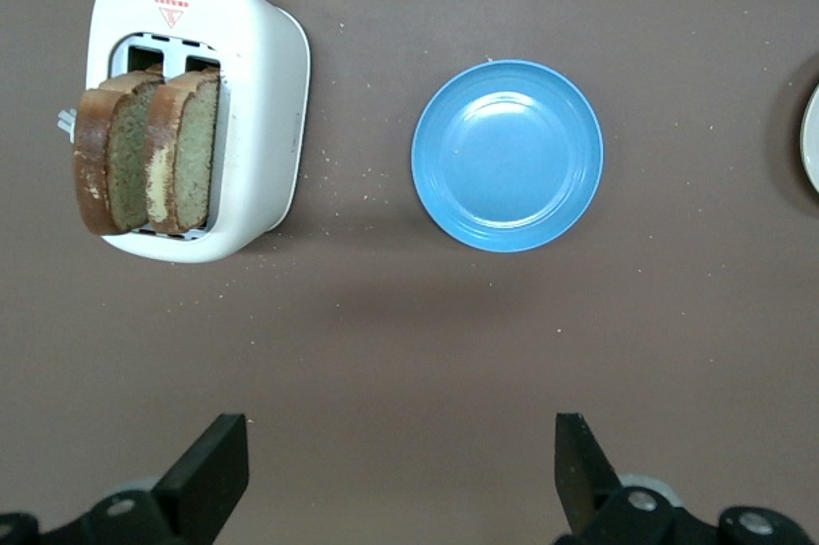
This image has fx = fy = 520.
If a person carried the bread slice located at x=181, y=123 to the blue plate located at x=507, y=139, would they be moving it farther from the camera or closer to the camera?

Farther.

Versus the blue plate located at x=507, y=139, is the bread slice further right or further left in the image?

Left.

